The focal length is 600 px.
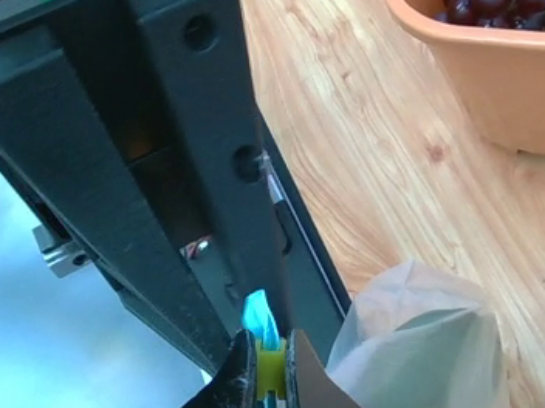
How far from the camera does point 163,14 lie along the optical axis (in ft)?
0.39

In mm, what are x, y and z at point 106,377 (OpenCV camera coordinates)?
(-156, 163, 549)

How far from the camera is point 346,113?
553 millimetres

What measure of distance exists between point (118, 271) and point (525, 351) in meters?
0.33

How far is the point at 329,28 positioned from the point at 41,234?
0.48 metres

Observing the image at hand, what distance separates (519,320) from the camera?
1.312 feet

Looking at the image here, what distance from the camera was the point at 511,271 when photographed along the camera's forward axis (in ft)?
1.37

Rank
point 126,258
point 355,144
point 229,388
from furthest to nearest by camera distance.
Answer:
point 355,144, point 126,258, point 229,388

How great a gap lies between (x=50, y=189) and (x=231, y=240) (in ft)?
0.14

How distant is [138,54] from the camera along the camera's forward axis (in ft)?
0.43

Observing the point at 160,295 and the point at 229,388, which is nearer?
the point at 229,388

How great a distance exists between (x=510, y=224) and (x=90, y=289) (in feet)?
1.33

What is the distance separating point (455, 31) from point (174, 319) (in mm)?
242

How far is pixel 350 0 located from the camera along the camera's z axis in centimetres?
61.2

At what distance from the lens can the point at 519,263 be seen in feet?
1.37

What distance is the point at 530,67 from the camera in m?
0.32

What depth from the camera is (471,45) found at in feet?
1.04

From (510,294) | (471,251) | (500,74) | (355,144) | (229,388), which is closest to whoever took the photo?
(229,388)

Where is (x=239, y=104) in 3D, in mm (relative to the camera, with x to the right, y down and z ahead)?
(-7, -22, 135)

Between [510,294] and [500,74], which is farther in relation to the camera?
[510,294]

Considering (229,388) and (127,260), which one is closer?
(229,388)

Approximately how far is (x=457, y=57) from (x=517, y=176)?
0.14 m

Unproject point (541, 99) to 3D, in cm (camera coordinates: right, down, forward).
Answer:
(15.4, -5.9, 34.8)
